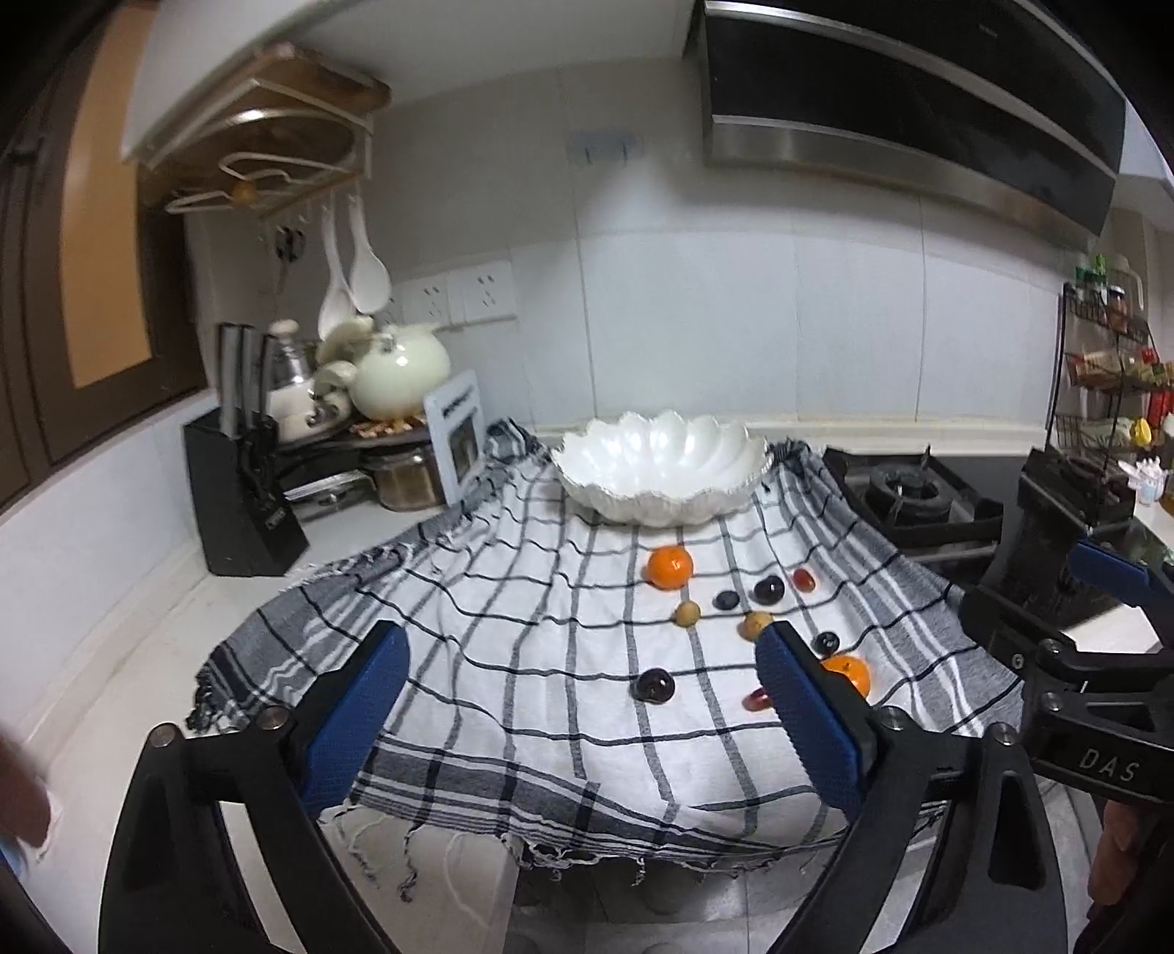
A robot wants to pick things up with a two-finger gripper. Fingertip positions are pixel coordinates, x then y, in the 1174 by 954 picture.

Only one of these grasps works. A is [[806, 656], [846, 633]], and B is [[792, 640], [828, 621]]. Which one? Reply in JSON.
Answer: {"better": "A", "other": "misses"}

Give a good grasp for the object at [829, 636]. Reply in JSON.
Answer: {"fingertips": [[803, 637], [848, 650]]}

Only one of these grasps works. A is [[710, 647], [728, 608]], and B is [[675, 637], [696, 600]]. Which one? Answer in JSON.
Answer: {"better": "B", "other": "misses"}

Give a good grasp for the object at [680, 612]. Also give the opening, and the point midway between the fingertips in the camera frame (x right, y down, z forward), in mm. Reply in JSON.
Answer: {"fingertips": [[668, 612], [706, 622]], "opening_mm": 35, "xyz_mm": [93, 105, 380]}

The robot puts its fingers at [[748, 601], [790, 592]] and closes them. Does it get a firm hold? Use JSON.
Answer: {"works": true}

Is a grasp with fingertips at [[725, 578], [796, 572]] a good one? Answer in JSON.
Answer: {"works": false, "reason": "misses"}

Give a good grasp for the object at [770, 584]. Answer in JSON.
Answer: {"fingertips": [[730, 597], [805, 590]]}

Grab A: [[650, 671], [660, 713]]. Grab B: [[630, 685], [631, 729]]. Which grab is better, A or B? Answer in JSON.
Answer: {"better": "A", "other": "slips"}

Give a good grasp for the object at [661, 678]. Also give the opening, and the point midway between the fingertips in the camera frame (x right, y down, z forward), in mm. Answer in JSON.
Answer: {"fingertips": [[619, 698], [689, 682]], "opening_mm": 55, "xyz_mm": [55, 143, 313]}

